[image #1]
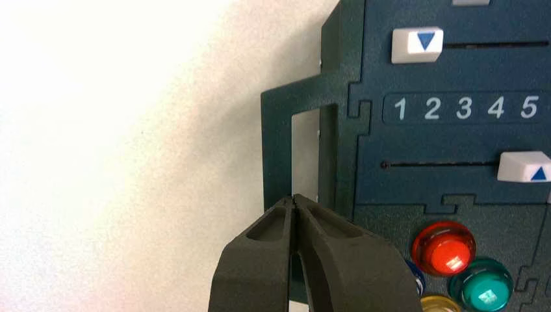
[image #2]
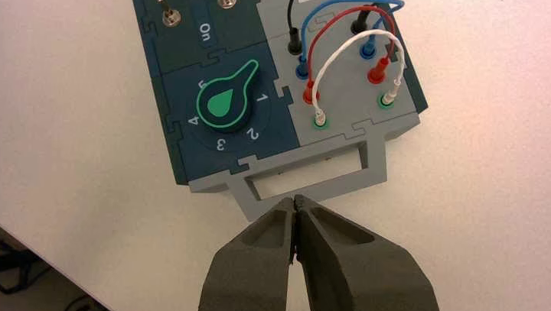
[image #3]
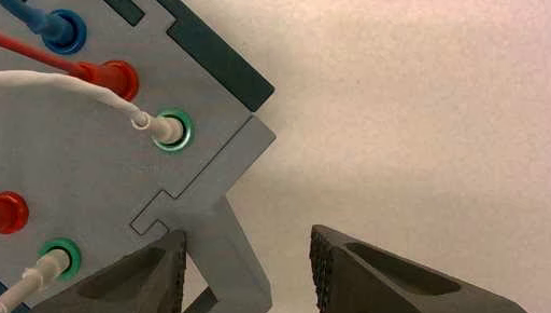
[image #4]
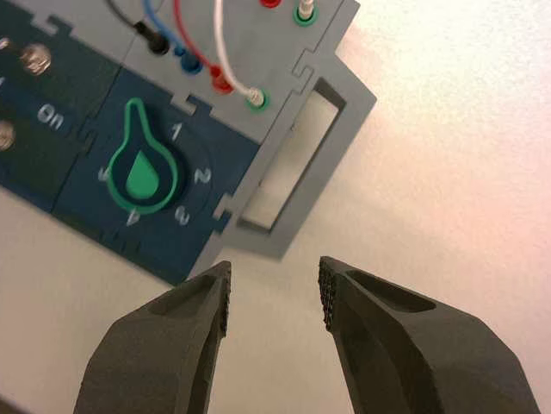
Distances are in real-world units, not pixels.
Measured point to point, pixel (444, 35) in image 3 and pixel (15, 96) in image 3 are 7.1 inches apart.
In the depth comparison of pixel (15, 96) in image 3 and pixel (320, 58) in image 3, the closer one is pixel (15, 96) in image 3.
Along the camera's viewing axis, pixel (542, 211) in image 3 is 9.0 inches out.
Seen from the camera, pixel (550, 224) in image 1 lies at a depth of 4.5 inches.
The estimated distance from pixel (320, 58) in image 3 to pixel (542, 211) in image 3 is 5.0 inches.
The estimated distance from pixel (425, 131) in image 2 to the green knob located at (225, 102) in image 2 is 8.4 inches.
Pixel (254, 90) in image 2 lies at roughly 10.5 inches from the camera.
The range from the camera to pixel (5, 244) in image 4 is 12.5 inches.
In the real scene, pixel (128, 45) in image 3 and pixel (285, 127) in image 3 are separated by 4.2 inches, point to point.
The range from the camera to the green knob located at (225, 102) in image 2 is 9.7 inches.
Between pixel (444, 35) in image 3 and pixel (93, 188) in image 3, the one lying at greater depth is pixel (444, 35) in image 3.
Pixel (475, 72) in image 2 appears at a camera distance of 13.3 inches.
